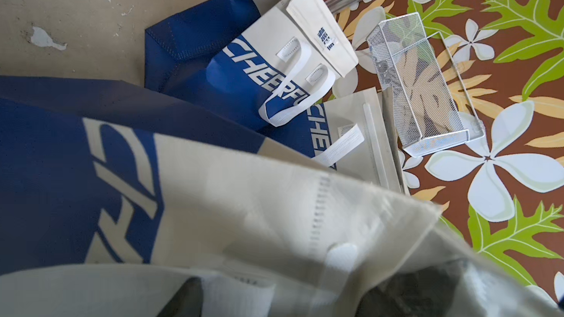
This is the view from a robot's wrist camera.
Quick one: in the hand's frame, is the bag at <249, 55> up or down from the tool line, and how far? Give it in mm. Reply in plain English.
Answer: Jog 43 millimeters up.
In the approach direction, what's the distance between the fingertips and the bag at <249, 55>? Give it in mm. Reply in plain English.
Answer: About 250 millimeters.
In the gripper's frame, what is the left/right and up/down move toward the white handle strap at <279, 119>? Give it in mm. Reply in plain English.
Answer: Shift 2 millimeters left and 61 millimeters down.
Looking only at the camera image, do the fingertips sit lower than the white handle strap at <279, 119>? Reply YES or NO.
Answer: YES.
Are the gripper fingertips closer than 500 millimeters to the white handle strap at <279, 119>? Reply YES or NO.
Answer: YES
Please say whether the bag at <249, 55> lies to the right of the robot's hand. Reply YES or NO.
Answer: NO
